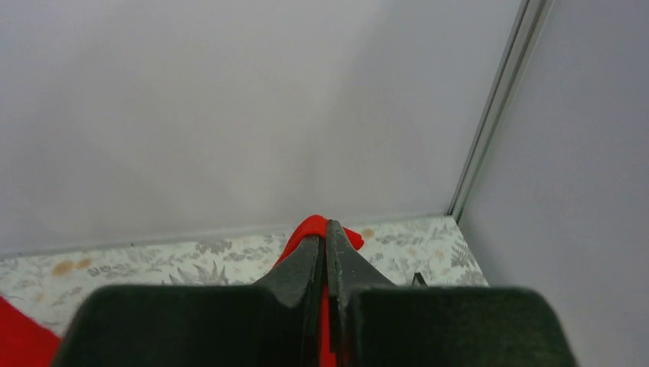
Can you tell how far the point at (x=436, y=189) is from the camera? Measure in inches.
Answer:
Around 29.5 inches.
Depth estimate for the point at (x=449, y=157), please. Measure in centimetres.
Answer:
Estimated at 69.0 centimetres.
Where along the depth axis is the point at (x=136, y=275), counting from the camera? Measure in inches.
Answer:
It's roughly 26.4 inches from the lens.
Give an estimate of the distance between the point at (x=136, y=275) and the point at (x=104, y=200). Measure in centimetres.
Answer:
Just about 16.5 centimetres.
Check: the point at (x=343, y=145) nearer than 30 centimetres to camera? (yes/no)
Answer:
no
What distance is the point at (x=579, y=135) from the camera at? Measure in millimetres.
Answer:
Close to 451 millimetres.
